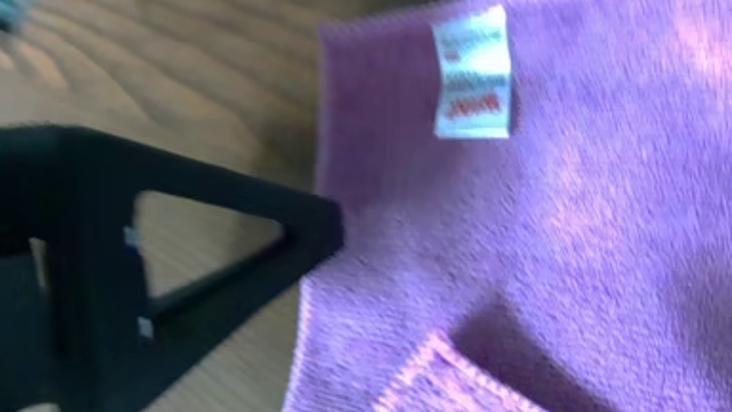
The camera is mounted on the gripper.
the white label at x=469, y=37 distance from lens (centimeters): 18.2
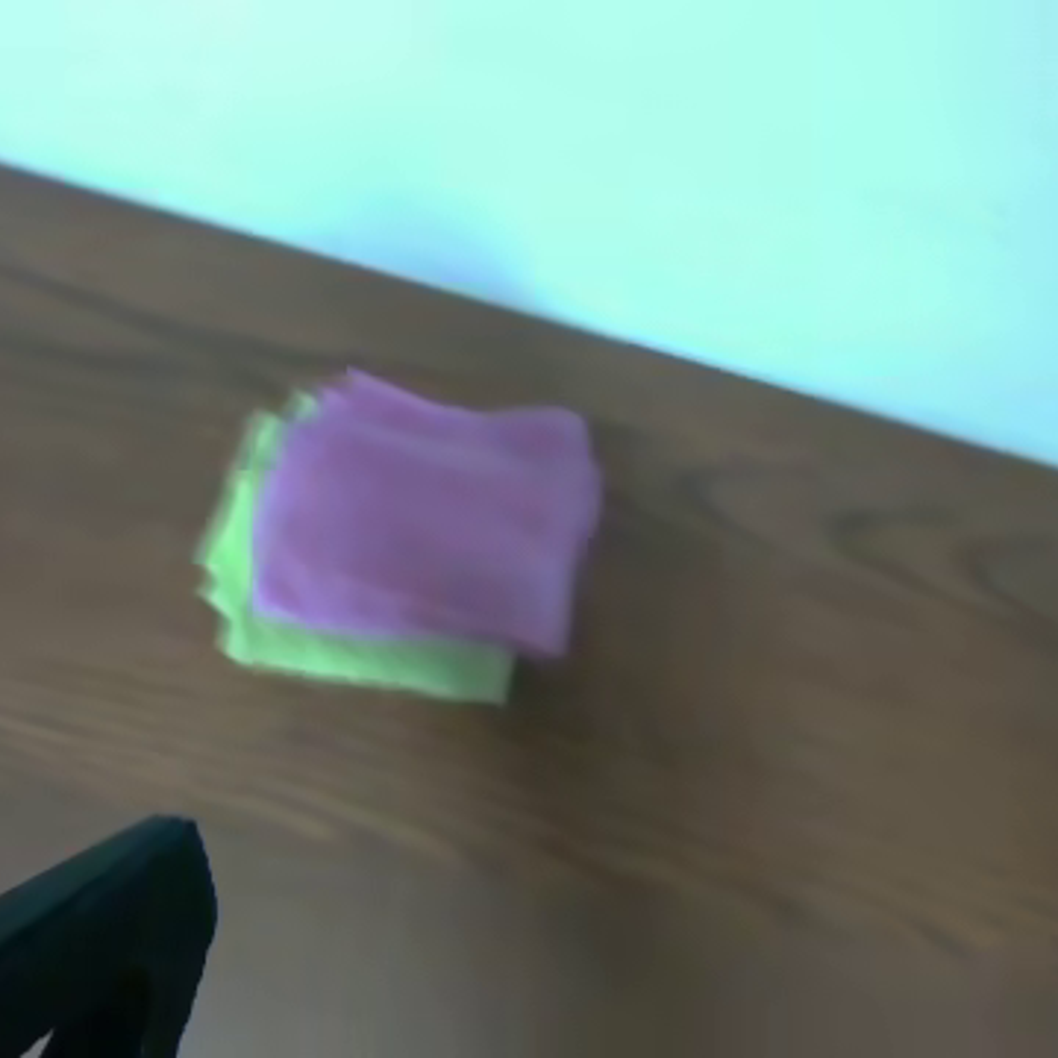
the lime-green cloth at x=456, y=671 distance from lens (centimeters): 47.7
